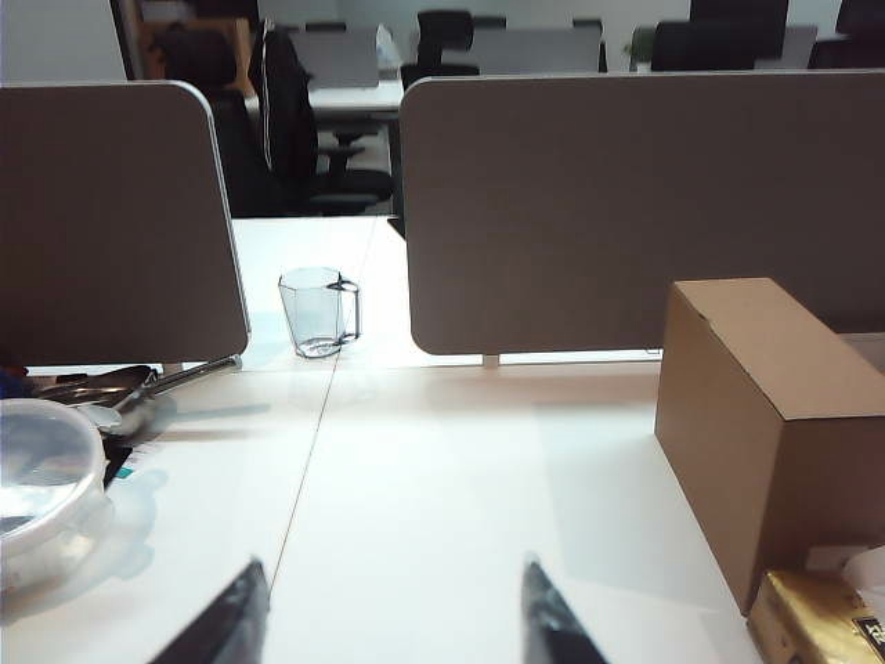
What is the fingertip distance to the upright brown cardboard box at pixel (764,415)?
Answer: 38.6 centimeters
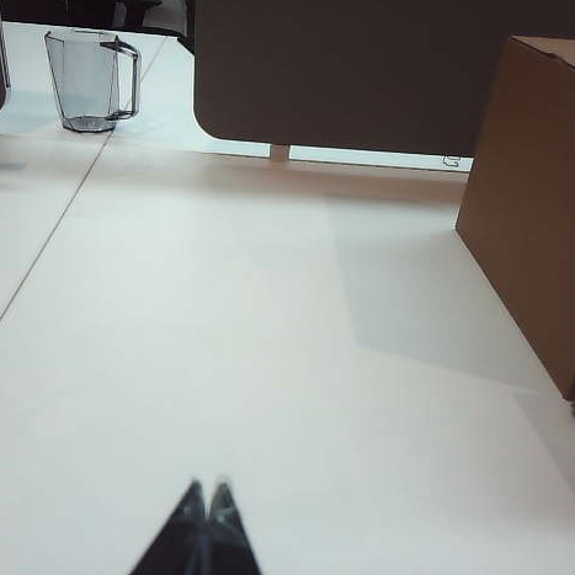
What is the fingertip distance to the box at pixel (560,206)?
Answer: 34.4 centimeters
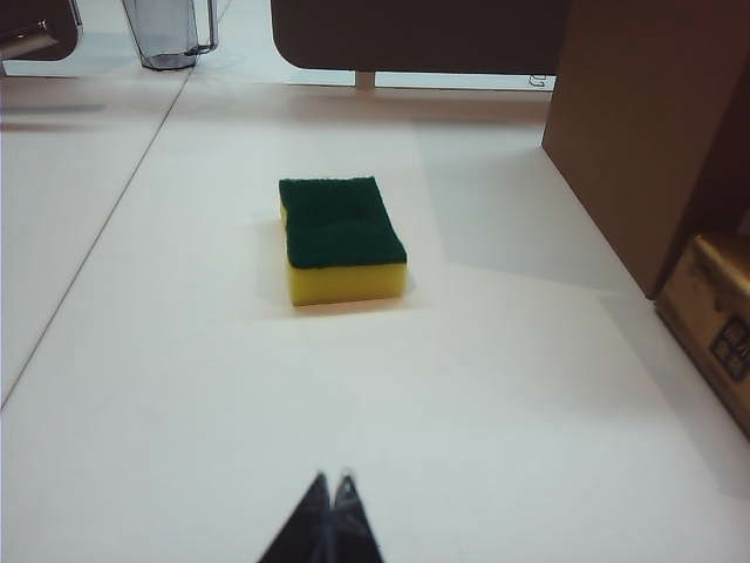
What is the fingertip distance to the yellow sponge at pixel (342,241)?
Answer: 23.5 centimeters
